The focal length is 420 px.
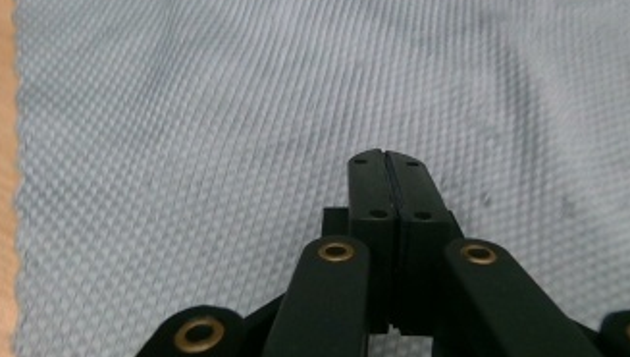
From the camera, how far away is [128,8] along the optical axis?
166 mm

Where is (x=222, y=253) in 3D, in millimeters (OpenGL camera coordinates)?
(-22, -18, -104)

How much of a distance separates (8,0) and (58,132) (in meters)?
0.072

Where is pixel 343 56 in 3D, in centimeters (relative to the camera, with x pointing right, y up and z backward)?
(1.1, 4.4, -14.9)

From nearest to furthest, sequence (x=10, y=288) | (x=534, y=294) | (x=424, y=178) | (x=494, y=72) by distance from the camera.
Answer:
(x=534, y=294), (x=424, y=178), (x=10, y=288), (x=494, y=72)

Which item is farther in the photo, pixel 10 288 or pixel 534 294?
pixel 10 288

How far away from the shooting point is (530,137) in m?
0.129

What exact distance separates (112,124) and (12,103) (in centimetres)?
3.8

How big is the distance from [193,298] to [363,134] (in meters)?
0.071

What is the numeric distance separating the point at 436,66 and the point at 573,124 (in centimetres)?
5.0

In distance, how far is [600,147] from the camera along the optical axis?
129mm

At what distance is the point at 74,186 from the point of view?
0.131m

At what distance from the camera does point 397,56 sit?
0.488 feet

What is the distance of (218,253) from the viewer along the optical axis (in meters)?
0.105

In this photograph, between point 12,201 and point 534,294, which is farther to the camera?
point 12,201

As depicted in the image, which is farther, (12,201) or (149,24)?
(149,24)

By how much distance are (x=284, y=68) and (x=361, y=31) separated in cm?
3.2

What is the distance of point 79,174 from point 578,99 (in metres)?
0.164

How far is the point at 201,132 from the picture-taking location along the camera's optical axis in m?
0.138

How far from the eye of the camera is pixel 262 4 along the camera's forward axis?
16.2 centimetres

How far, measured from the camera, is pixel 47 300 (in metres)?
0.117

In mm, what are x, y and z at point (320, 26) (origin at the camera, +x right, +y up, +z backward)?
(3, 57, -155)

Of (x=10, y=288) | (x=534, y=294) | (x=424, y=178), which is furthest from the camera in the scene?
(x=10, y=288)
